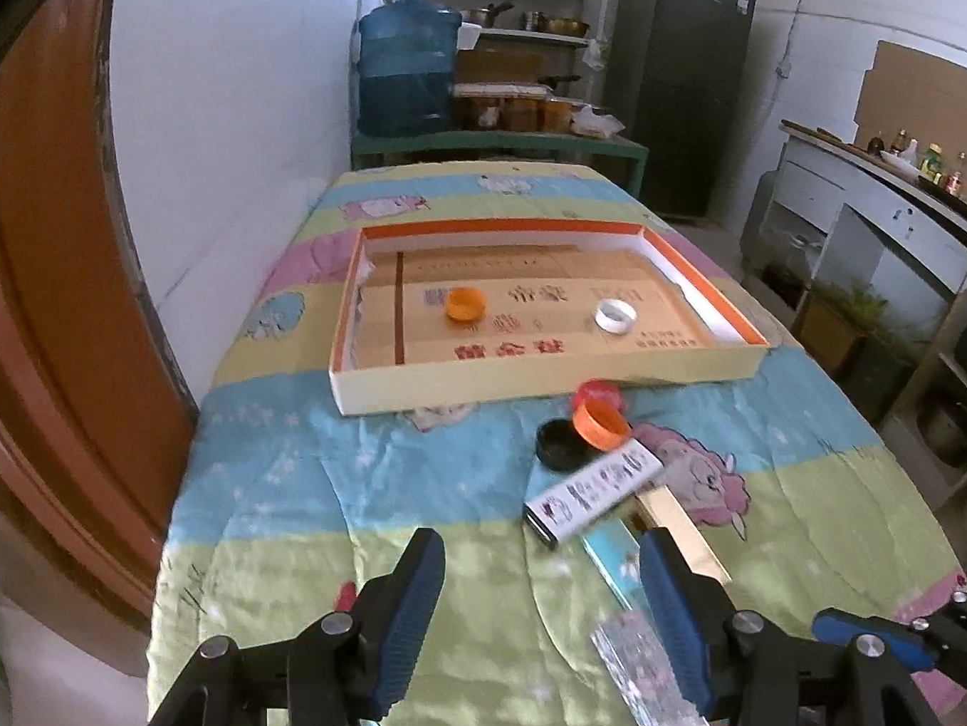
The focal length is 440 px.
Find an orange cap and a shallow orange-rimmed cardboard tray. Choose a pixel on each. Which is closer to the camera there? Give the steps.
Orange cap: at (598, 422), depth ≈ 22.6 cm
Shallow orange-rimmed cardboard tray: at (542, 274), depth ≈ 37.4 cm
Compare the depths: 22.6 < 37.4
Closer to the camera: orange cap
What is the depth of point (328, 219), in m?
0.467
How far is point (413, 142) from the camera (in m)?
0.900
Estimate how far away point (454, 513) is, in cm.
20.5
